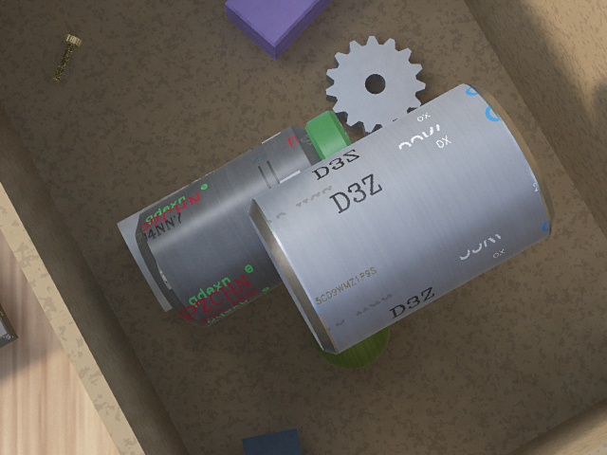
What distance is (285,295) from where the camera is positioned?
736mm

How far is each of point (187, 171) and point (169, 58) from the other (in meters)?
0.063

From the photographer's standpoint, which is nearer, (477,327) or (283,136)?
(283,136)

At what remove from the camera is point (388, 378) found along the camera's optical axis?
72.9cm

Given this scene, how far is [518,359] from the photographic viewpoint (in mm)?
731

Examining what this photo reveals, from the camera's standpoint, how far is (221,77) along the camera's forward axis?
2.480ft

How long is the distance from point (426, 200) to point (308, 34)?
22.7 cm

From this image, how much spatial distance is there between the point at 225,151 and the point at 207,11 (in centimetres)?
7.8

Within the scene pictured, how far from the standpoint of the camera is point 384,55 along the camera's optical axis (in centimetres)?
74.5

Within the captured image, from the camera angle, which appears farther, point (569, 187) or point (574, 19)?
point (569, 187)

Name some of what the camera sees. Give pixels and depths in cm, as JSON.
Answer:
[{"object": "gear", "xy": [380, 70], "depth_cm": 74.4}]

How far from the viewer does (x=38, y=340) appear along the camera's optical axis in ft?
2.413

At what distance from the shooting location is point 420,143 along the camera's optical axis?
0.566 m

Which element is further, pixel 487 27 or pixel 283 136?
pixel 487 27

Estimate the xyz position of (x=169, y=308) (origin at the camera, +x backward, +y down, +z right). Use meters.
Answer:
(-0.707, 0.041, -0.067)

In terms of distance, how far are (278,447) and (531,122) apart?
8.61 inches

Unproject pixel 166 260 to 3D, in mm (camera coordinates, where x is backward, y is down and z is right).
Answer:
(-629, 15, -61)

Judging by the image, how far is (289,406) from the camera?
2.385 feet
